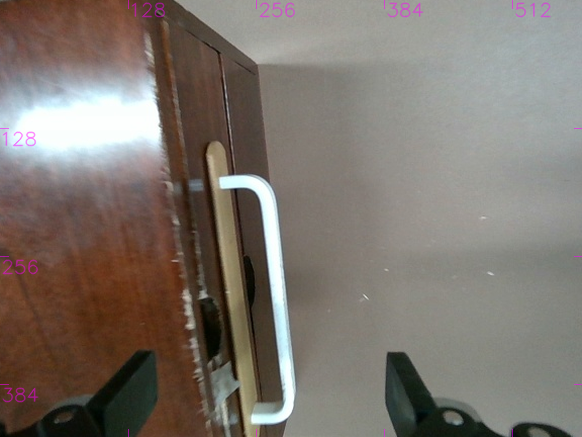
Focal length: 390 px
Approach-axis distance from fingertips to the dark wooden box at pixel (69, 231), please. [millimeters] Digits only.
32

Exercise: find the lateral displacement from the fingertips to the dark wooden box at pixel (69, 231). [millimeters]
left 101

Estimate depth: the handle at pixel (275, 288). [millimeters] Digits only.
238

